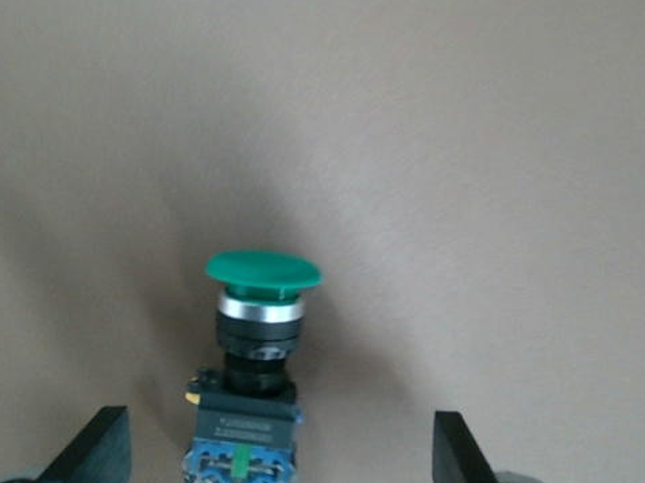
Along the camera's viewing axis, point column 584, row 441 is 8 in out.
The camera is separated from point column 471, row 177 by 8 in.
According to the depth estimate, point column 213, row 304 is 8 in from the camera.
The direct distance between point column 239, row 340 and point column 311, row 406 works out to 2 in.
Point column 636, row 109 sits 8 in from the camera.
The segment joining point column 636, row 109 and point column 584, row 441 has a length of 5 in.
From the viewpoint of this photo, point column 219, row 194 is 8 in away.
